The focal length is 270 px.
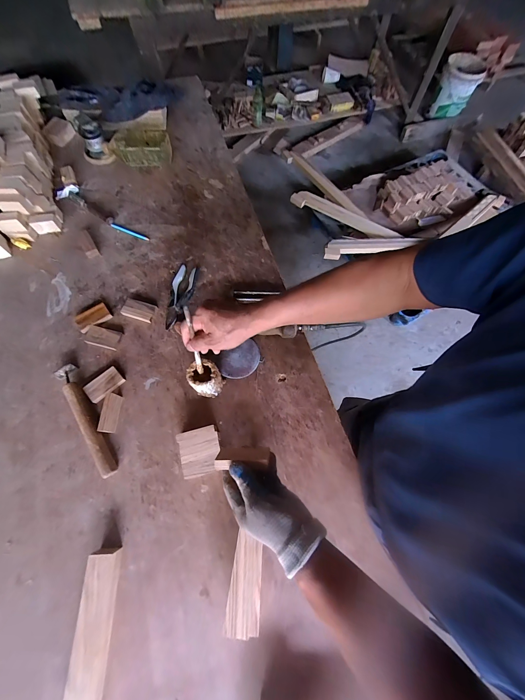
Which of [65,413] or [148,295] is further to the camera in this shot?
[148,295]

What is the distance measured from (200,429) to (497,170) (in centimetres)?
228.8

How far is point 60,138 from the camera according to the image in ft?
3.002

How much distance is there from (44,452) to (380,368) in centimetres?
138.7

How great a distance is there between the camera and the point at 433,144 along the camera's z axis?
211.7 cm

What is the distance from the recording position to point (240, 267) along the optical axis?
776mm

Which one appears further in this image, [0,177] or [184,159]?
[184,159]

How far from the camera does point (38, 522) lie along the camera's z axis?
53.5cm

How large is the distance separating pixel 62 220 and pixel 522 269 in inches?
41.43

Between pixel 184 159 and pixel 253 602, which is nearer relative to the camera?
pixel 253 602

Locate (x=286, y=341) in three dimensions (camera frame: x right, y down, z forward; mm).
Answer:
(62, -21, 686)

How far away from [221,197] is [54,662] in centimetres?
112.8

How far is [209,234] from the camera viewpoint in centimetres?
80.4

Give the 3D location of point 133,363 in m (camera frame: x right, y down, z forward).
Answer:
(-0.316, 0.035, 0.667)

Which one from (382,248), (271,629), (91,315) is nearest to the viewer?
(271,629)

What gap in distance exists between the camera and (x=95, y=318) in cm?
69.3

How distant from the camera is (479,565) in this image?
19.6 centimetres

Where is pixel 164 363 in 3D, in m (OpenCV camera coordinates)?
(-0.243, 0.034, 0.670)

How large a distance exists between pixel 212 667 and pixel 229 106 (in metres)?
2.673

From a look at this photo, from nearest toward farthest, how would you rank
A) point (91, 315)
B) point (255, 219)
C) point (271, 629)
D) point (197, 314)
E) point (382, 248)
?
point (197, 314), point (271, 629), point (91, 315), point (255, 219), point (382, 248)

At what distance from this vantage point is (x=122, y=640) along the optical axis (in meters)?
0.473

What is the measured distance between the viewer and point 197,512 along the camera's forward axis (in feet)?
1.814

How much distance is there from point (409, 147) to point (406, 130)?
12.5 cm
